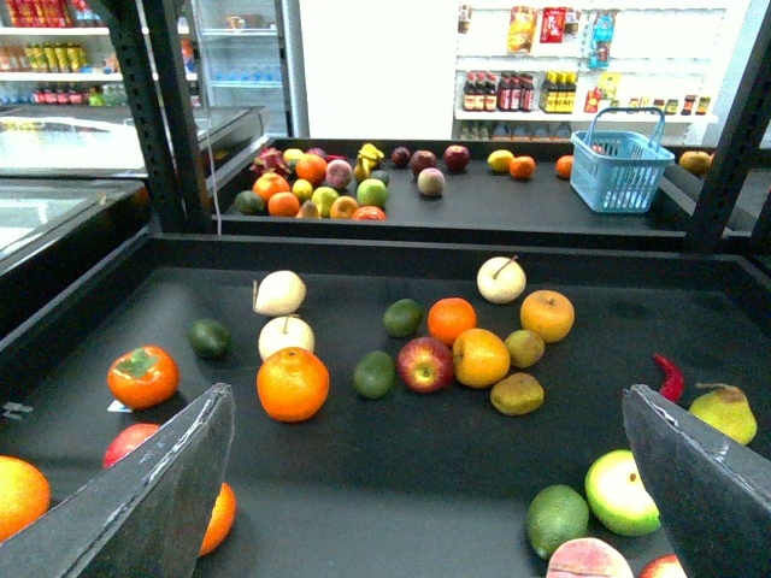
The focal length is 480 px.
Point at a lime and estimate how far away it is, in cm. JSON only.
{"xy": [558, 512], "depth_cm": 49.5}
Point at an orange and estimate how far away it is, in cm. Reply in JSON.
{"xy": [293, 378], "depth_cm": 62.5}
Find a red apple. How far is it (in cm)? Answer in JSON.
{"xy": [424, 360], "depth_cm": 68.8}
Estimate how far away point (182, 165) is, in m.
0.99
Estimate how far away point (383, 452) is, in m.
0.62
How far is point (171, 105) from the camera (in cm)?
92.1
